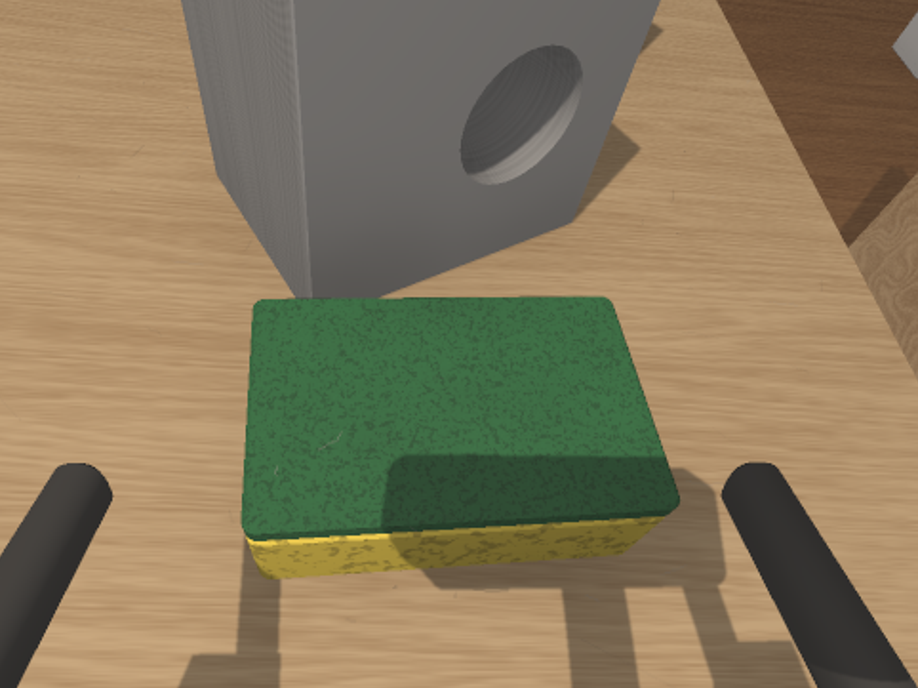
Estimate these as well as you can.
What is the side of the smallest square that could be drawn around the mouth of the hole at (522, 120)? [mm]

41 millimeters

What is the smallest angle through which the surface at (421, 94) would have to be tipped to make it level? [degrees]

90°

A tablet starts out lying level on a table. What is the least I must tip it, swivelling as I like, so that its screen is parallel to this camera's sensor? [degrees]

39°

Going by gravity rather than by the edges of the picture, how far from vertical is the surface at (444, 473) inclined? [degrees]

90°

